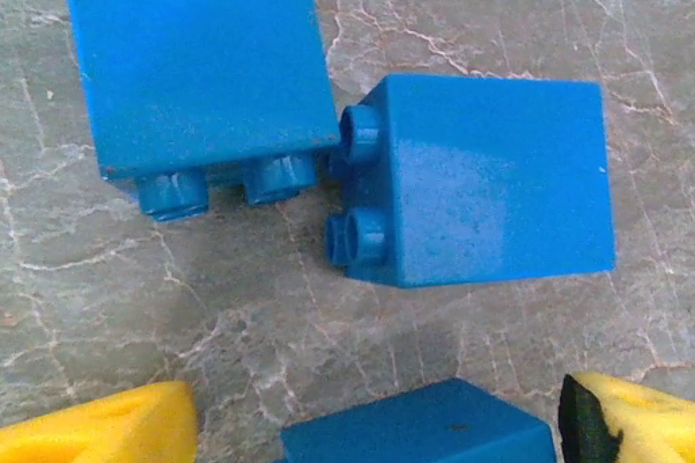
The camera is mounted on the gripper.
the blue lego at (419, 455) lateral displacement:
0.006 m to the right.
